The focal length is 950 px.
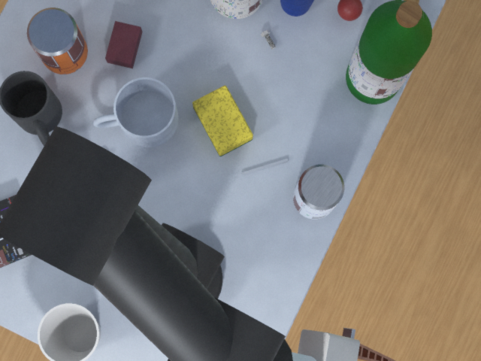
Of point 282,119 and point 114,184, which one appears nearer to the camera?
point 114,184

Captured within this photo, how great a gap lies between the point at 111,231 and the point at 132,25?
28.86 inches

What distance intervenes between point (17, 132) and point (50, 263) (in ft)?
2.427

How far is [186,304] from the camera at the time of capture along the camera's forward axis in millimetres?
886

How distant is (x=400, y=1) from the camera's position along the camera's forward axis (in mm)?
1259

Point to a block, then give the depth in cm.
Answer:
(123,44), 146.8 cm

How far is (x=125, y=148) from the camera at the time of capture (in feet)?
4.822

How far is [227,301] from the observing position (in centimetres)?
143.5

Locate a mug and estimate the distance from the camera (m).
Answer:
(143, 113), 1.475 m

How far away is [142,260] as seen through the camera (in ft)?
2.756

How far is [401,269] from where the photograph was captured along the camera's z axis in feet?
7.229

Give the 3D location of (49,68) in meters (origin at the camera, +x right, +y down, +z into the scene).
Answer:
(-0.294, -0.173, 1.461)

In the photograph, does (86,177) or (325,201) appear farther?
(325,201)

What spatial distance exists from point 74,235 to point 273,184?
2.334 feet

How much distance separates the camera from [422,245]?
2212 mm

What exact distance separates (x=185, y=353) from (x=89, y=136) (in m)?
0.632

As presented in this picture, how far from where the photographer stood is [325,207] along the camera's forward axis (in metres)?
1.336

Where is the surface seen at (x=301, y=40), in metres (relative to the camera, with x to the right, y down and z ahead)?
(0.096, -0.221, 1.499)
